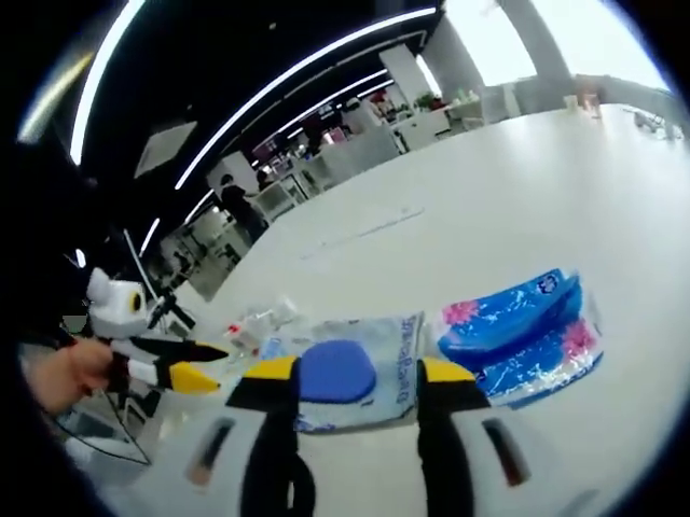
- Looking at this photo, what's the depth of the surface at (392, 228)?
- 40.8 cm
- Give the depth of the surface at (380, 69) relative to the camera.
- 387.6 cm
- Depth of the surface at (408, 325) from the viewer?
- 20.9 cm
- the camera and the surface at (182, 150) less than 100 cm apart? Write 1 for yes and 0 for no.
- 0
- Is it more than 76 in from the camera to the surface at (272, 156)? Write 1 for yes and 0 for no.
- 1
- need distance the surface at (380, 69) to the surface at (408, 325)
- 591.5 cm
